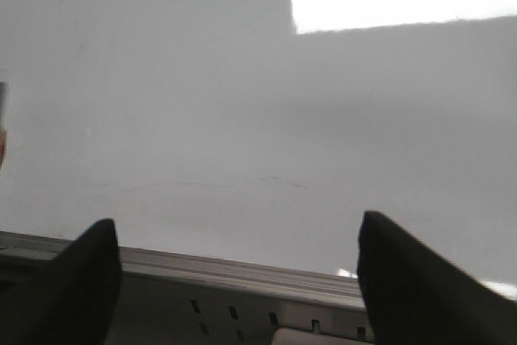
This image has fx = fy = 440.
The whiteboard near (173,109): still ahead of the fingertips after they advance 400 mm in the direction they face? No
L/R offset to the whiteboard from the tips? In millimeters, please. It comes to 50 mm to the left.
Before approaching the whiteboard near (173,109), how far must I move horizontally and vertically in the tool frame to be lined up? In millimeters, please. Shift 50 mm to the left and 39 mm down.
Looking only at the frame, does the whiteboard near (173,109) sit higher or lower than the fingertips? In the frame, the whiteboard near (173,109) appears higher than the fingertips.
